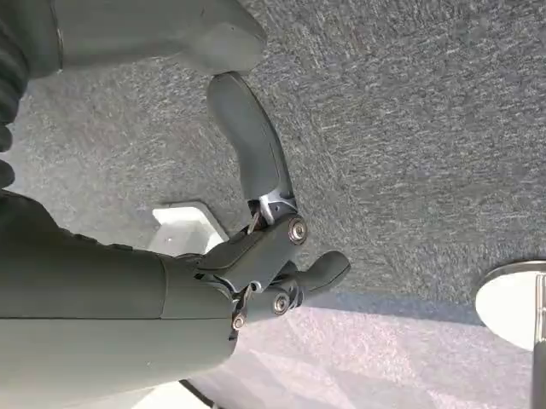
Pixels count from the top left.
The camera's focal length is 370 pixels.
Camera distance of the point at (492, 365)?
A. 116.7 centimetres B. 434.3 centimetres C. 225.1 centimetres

A.

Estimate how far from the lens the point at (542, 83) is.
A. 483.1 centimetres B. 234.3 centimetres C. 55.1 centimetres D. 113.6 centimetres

C.

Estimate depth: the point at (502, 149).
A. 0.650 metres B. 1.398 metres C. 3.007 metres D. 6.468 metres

A.

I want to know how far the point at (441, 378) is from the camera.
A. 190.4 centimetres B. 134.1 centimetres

B.

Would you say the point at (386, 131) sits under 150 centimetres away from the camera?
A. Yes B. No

A.

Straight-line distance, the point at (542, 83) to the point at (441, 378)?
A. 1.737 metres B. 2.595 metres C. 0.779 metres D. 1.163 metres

D.

